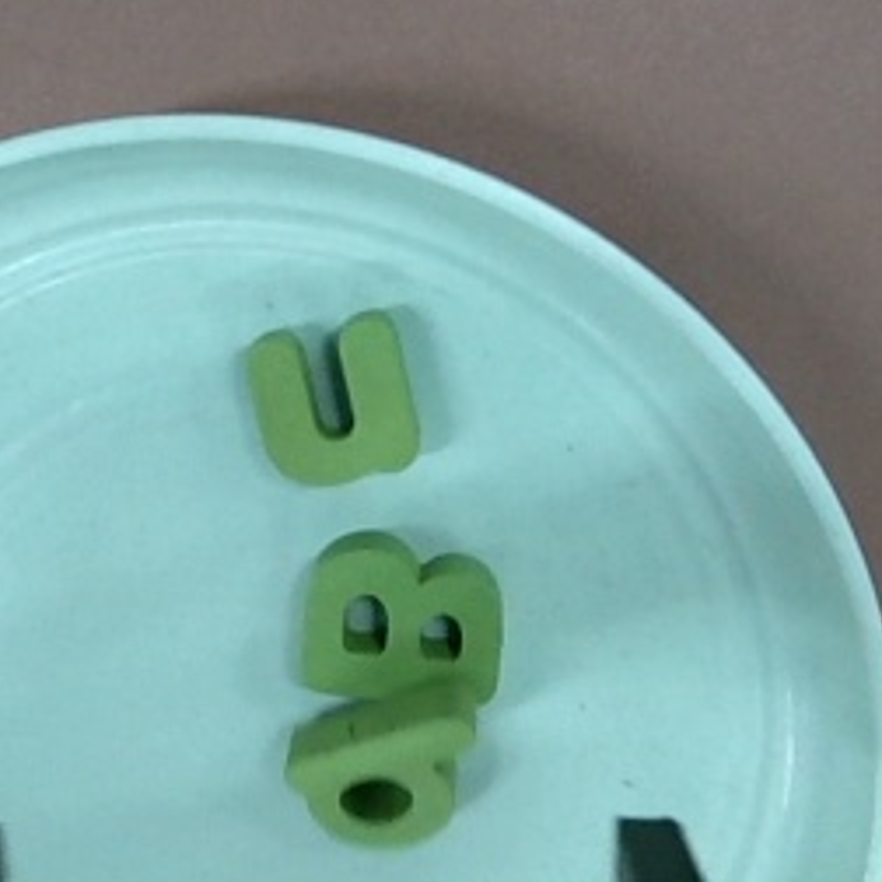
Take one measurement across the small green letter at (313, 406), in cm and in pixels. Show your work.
Physical size ≈ 2.3 cm
Endpoints: (260, 419), (407, 385)
Size in pixels = sqrt((407 - 260)^2 + (419 - 385)^2) = 151 px
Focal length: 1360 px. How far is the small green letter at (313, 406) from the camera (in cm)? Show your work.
Distance = focal length * physical size / size in pixels = 1360 * 2.3 / 151 = 20.7 cm
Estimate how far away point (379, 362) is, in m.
0.20
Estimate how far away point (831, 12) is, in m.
0.20
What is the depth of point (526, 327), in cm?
20.4
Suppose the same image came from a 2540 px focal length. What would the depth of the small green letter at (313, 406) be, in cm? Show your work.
Distance = focal length * physical size / size in pixels = 2540 * 2.3 / 151 = 38.7 cm
